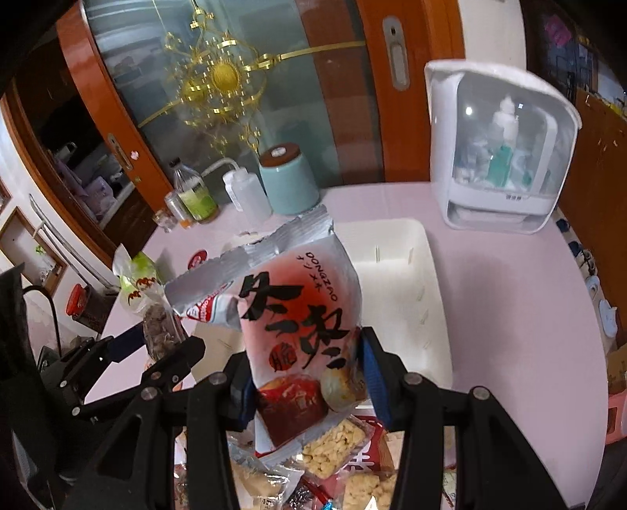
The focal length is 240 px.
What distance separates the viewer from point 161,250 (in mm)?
585

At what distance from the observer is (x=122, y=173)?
1.120 metres

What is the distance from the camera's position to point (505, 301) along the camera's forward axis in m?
0.289

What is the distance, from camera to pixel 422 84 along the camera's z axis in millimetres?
326

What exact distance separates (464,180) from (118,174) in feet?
5.897

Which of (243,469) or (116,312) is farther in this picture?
(116,312)

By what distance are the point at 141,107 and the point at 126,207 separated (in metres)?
1.038

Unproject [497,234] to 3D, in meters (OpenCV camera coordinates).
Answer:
(0.356, -0.068, 0.362)

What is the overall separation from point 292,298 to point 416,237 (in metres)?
0.285

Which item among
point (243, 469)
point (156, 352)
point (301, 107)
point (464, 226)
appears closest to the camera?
point (156, 352)

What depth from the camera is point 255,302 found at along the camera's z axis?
87 mm

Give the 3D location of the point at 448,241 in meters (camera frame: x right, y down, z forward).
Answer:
(0.241, -0.052, 0.383)

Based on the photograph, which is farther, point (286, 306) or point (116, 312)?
point (116, 312)

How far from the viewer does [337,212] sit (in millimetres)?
492

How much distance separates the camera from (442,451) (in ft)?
0.141

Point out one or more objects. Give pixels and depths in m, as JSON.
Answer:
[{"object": "brown snack bag", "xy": [161, 325], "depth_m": 0.143}]

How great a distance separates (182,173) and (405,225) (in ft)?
1.668

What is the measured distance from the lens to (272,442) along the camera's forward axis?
8.1 centimetres
